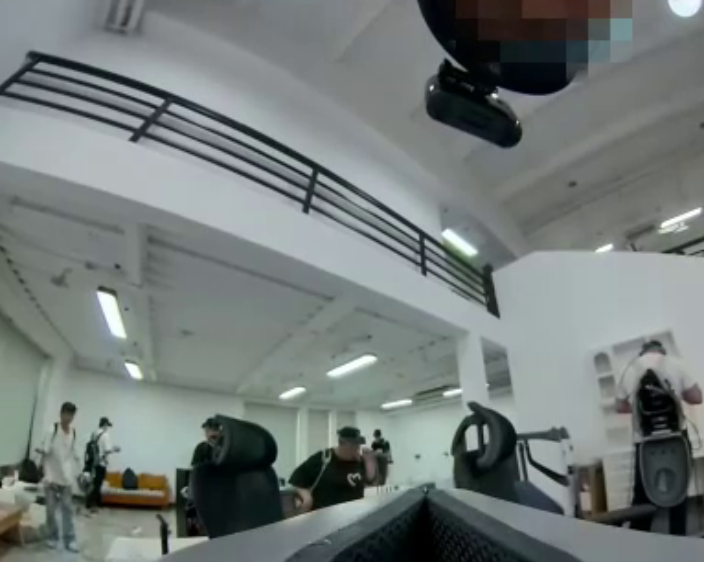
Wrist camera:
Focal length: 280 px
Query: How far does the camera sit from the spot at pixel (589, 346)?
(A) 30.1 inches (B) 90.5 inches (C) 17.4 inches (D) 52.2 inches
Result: B
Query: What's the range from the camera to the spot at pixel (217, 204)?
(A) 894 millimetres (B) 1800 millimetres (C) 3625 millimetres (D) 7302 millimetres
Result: B
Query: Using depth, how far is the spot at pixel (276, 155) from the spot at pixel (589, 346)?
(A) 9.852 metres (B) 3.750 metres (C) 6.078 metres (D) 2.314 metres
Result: B
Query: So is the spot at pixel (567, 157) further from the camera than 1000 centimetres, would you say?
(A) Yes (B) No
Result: B
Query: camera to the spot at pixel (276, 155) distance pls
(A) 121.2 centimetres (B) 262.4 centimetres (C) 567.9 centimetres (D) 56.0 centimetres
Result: B
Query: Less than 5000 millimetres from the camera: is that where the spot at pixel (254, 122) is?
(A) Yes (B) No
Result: A
